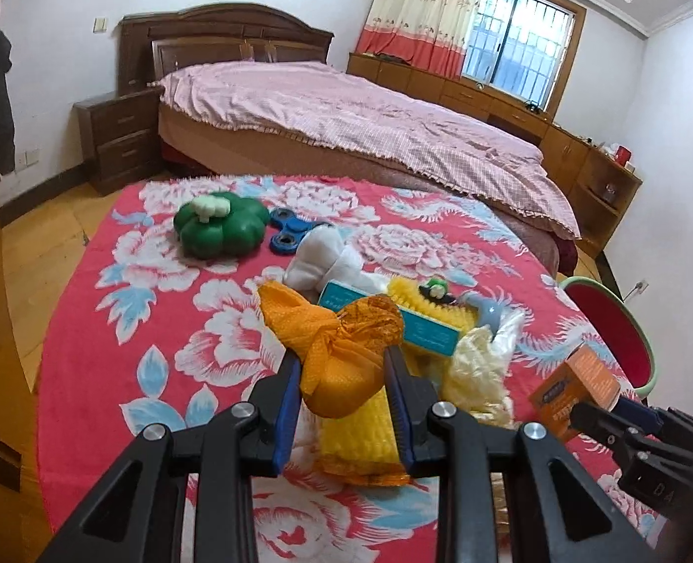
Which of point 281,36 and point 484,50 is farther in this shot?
point 484,50

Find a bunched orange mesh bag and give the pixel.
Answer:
(337,339)

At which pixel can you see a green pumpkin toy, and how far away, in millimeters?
(218, 228), 245 millimeters

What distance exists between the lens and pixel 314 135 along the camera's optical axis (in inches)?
35.72

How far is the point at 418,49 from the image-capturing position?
2515mm

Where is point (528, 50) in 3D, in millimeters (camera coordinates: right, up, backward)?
(2066, 2607, -2211)

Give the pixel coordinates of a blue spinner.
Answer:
(292, 235)

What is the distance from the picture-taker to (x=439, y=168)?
2.680 ft

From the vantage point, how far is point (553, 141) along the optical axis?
2177mm

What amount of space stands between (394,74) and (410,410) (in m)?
3.492

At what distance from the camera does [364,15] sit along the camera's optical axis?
97.52 inches

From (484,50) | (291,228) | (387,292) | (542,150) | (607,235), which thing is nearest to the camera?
(387,292)

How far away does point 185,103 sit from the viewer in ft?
3.624

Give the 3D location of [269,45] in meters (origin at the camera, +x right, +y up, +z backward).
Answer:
(-0.610, 1.840, -1.794)

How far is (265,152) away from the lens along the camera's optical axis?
1.004 meters

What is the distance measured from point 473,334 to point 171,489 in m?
0.179

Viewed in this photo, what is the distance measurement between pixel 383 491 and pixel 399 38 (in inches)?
146.40

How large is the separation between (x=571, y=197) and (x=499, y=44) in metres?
1.963

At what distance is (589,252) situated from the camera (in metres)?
1.921

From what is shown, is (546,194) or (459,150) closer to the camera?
(546,194)
